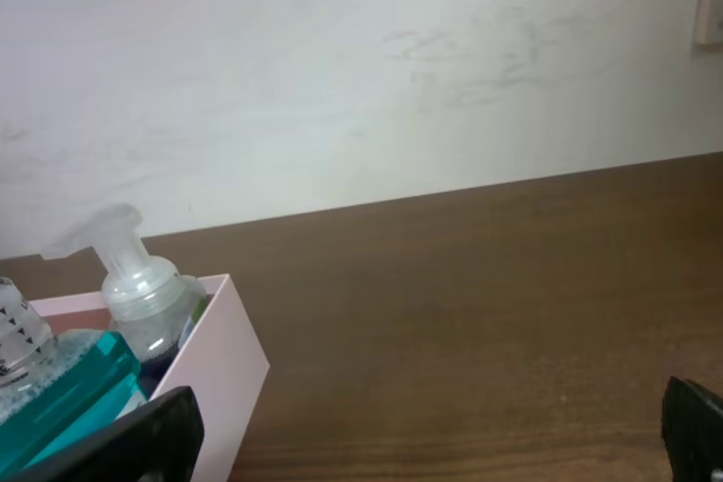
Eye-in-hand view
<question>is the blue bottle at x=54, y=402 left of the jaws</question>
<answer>Yes</answer>
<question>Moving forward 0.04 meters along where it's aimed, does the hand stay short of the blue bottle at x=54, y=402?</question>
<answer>Yes</answer>
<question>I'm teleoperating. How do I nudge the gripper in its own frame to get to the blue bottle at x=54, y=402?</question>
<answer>Left 0.148 meters, then down 0.062 meters, then forward 0.066 meters</answer>
